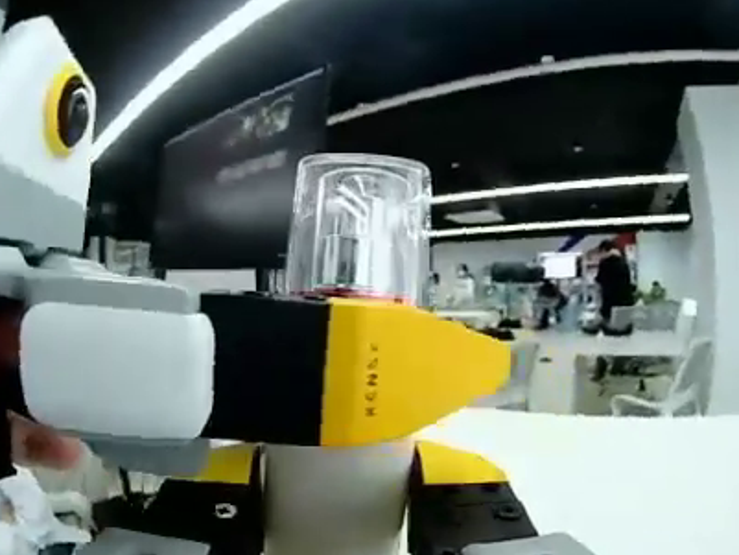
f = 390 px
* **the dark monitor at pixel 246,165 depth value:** 27.8 inches
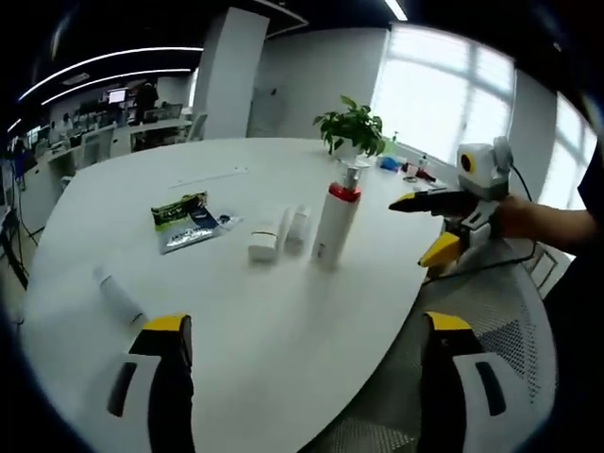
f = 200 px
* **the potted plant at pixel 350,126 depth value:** 34.9 inches
